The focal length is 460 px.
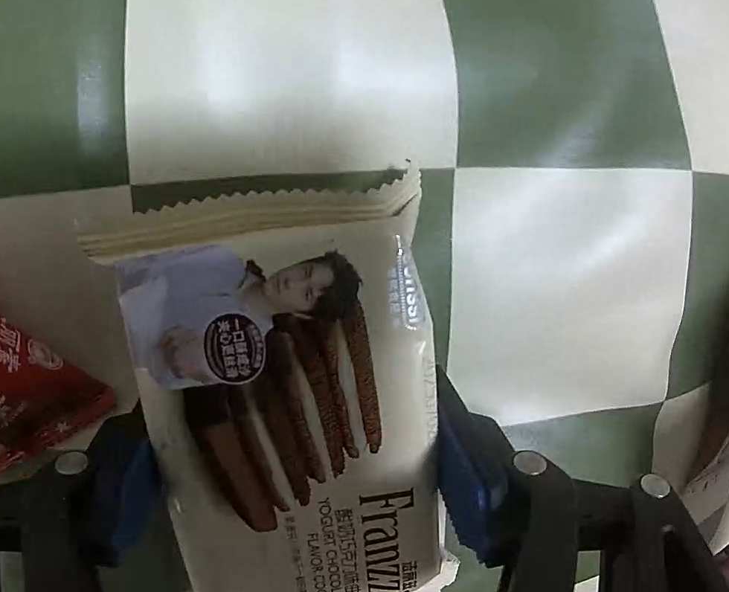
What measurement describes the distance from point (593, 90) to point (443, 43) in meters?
0.05

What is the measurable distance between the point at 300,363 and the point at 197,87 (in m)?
0.07

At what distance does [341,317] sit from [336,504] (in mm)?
40

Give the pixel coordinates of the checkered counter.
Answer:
[283,60]

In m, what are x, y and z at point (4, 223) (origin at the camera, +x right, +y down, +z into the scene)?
(-0.092, -0.017, 0.090)

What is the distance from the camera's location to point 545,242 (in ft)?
0.39

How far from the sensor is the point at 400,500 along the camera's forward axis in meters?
0.09

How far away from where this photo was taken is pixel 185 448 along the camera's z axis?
8.3 cm

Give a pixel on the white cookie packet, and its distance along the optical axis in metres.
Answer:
[291, 394], 0.086 metres

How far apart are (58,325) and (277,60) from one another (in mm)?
87

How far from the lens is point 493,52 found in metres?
0.11

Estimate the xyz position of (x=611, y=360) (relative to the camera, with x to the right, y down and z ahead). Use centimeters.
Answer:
(8.1, 2.2, 13.2)

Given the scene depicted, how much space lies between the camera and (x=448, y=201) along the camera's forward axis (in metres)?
0.11

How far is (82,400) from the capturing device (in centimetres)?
10.1

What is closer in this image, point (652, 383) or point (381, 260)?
point (381, 260)

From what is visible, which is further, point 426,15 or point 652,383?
point 652,383

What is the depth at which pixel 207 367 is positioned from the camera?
83mm

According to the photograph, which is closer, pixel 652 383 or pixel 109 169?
pixel 109 169

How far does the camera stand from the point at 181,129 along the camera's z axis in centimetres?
9.7
